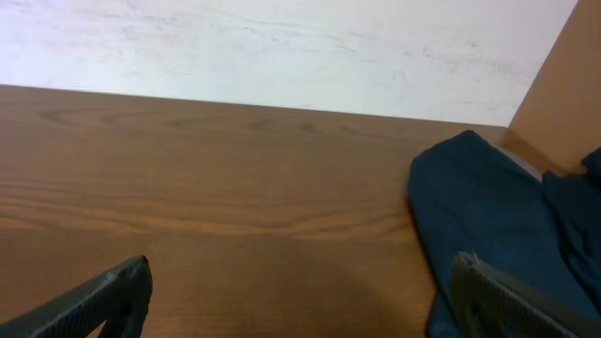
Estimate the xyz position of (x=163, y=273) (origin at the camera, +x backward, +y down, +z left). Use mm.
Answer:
(-275, 96, 122)

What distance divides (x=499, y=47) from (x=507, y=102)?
12.9 cm

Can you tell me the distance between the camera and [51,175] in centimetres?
36.6

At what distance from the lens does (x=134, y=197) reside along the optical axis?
351 mm

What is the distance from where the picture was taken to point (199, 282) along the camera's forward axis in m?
0.272

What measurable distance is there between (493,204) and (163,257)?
13.75 inches

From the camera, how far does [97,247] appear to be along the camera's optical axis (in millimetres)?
289

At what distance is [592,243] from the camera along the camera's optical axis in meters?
0.330

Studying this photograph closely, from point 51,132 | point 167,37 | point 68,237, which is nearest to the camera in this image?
point 68,237

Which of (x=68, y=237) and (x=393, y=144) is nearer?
(x=68, y=237)

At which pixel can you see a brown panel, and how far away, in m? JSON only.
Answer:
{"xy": [563, 75], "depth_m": 0.560}

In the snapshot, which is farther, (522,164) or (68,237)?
(522,164)

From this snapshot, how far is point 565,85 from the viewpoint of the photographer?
554mm

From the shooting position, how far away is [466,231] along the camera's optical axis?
305 millimetres

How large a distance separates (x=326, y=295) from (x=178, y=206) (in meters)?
0.191

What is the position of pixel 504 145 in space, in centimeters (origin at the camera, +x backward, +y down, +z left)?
(-59.7, -4.5, -40.9)

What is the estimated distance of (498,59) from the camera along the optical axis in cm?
59.3

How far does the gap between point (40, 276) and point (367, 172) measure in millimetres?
389
